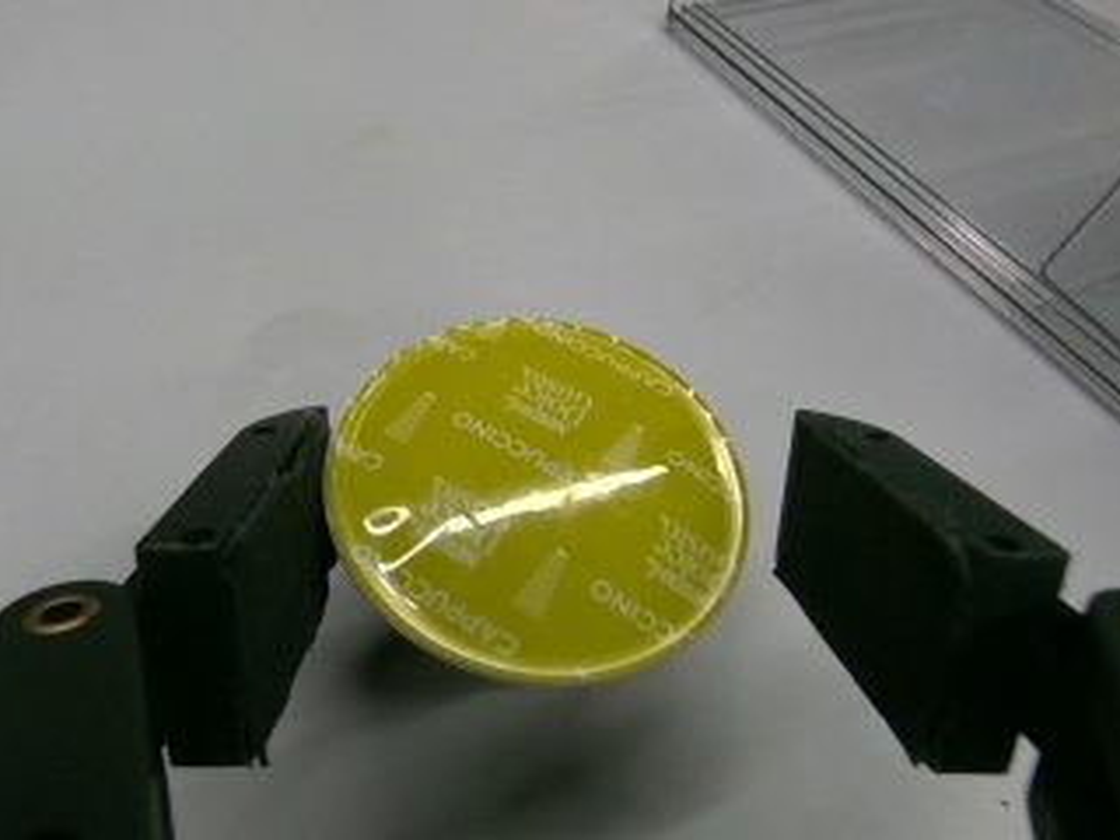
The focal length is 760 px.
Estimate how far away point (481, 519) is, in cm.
9.8
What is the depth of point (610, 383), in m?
0.124
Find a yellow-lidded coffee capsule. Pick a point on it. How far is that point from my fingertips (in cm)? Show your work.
Where the fingertips would meet: at (548, 470), depth ≈ 11.4 cm
Yellow-lidded coffee capsule: at (537, 488), depth ≈ 10.3 cm
Forward = object depth - fingertip depth = 10.3 - 11.4 = -1.1 cm
Right of the fingertips ≈ -0.2 cm
Down from the fingertips ≈ 0.2 cm
Distance = √(forward² + right² + down²) = √((-1.1)² + (-0.2)² + 0.2²) = 1.1 cm
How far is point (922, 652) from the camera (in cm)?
8.1
